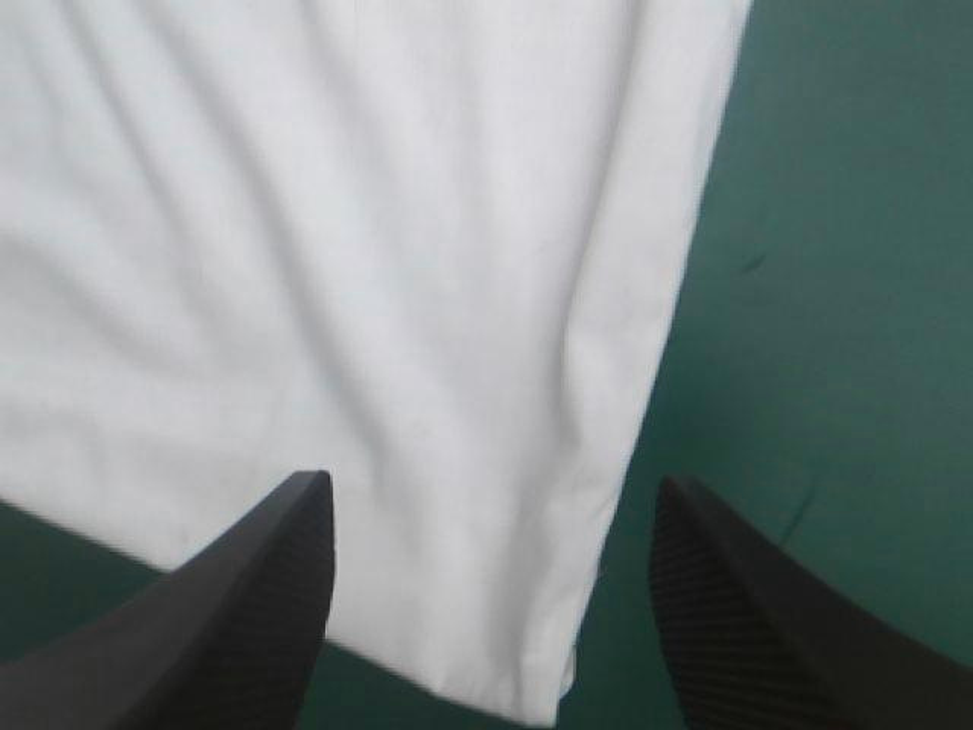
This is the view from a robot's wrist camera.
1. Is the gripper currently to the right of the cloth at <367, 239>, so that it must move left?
Yes
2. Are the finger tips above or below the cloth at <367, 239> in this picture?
Below
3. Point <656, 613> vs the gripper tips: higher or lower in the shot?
Lower
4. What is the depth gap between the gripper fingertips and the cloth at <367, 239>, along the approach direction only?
About 5.0 in
